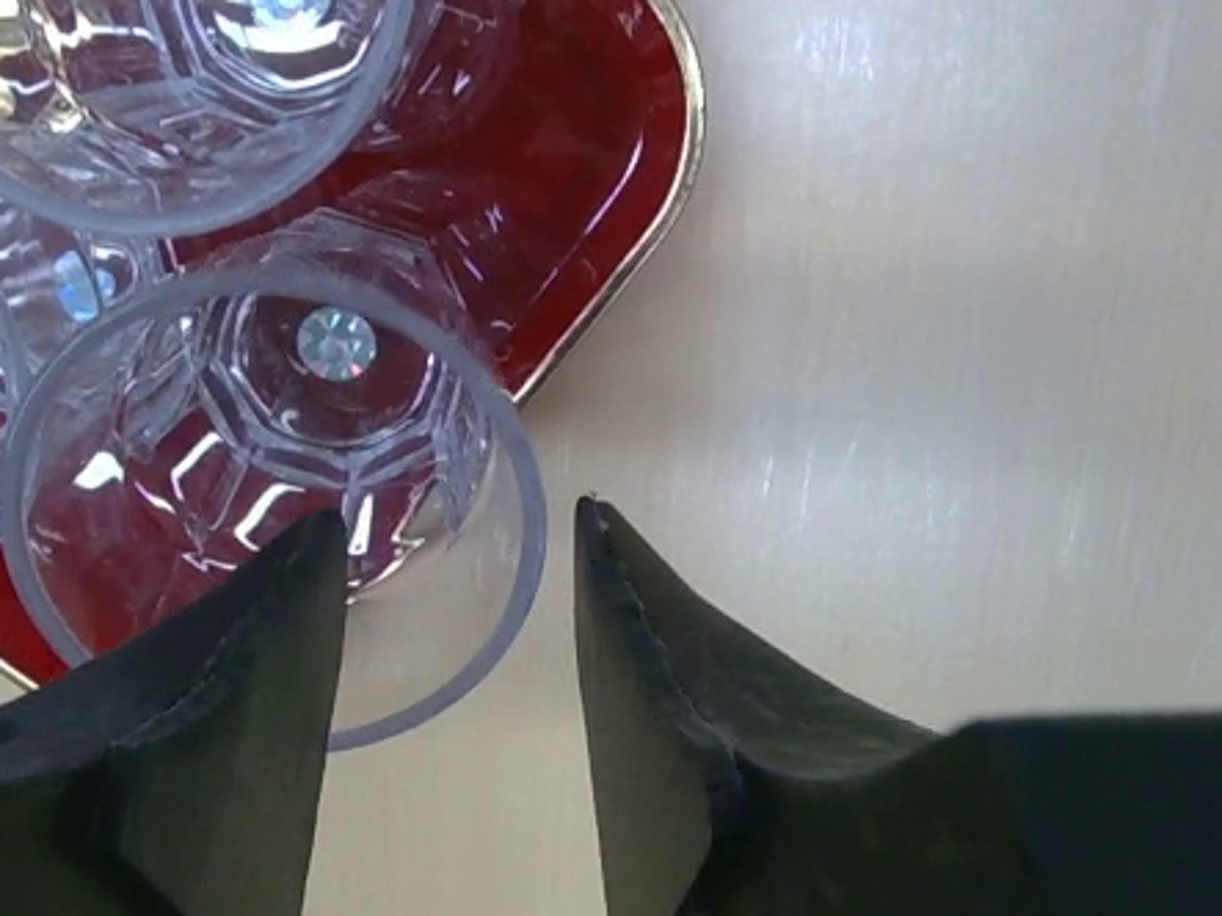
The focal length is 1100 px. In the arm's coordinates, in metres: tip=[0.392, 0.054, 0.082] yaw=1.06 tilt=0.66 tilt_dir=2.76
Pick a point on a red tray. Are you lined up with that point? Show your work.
Red tray: pixel (561, 175)
Going straight down, the gripper lands at: (490, 452)
Gap right in the picture: about 0.012 m
Gap up in the picture: about 0.047 m
Picture right, in the arm's axes = (cos(yaw), sin(yaw)) = (cos(1.06), sin(1.06)) = (0.489, 0.872)
Picture up, in the arm's axes = (-sin(yaw), cos(yaw)) = (-0.872, 0.489)
Move = gap right * picture right + gap up * picture up = 0.012 * (0.489, 0.872) + 0.047 * (-0.872, 0.489) = (-0.035, 0.033) m
Goal = tip + move = (0.392, 0.054) + (-0.035, 0.033) = (0.357, 0.087) m
Length of the move = sqrt((-0.035)^2 + 0.033^2) = 0.048 m
Lined up (within 0.02 m)? 0.048 >= 0.02, so no
